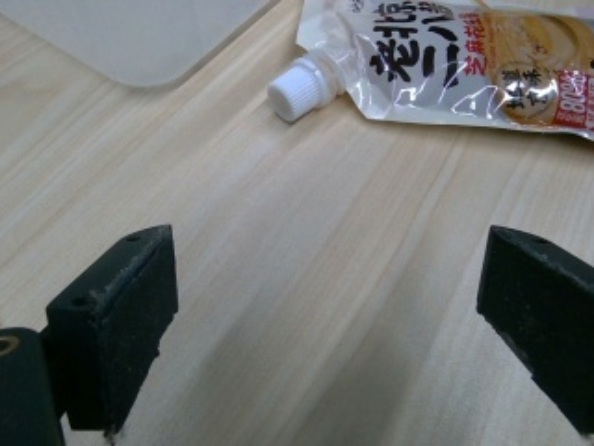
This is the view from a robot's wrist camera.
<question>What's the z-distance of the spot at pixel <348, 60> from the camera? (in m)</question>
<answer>Close to 0.165 m.</answer>
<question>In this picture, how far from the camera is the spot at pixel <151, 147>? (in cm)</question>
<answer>About 15.7 cm from the camera.</answer>
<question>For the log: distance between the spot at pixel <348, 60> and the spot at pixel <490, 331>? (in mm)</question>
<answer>About 115 mm apart.</answer>
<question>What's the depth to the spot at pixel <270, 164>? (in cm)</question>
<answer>Around 15.5 cm.</answer>
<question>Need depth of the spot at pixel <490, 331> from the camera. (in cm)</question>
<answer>The spot at pixel <490, 331> sits about 12.8 cm away.</answer>
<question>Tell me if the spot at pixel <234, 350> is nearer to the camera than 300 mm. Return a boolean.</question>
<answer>True</answer>
